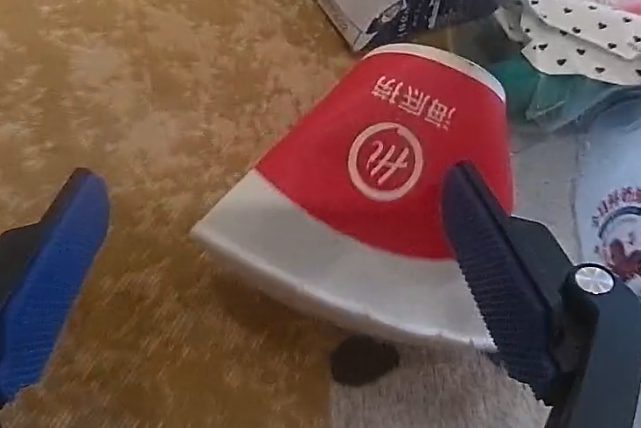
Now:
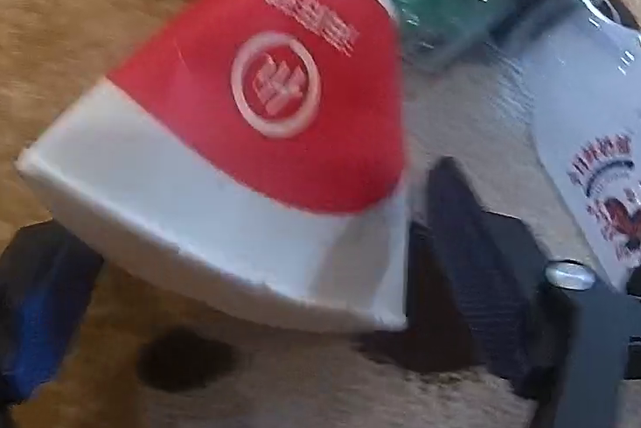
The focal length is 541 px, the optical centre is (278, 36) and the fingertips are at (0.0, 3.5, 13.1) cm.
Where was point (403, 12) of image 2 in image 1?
[519, 93]
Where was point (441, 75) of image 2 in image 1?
[540, 140]
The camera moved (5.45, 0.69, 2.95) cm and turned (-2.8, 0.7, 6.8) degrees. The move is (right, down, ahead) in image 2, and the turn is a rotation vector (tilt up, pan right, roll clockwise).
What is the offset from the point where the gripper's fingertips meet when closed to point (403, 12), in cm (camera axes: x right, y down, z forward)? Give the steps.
In image 1: (519, 93)
Lens distortion: too large to triangulate
Estimated depth ≈ 14.8 cm
Right of the camera = (x − centre x) × depth / focal length = (403 − 278) × 14.8 / 541 = 3.4 cm
Down from the camera = (y − centre y) × depth / focal length = (12 − 36) × 14.8 / 541 = -0.7 cm
Offset = (right, down, depth) − fingertips = (3.4, -0.7, 14.8) − (0.0, 3.5, 13.1) = (3.4, -4.2, 1.7) cm
Would closing now pinch that exact spot? no
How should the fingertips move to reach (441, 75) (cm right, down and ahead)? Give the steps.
In image 1: (540, 140)
Lens distortion: too large to triangulate
Estimated depth ≈ 18.0 cm
Right of the camera ≈ 5.6 cm
Down from the camera ≈ 1.3 cm
Offset = (right, down, depth) − fingertips = (5.6, 1.3, 18.0) − (0.0, 3.5, 13.1) = (5.6, -2.2, 4.9) cm
Would closing now pinch that exact spot? no
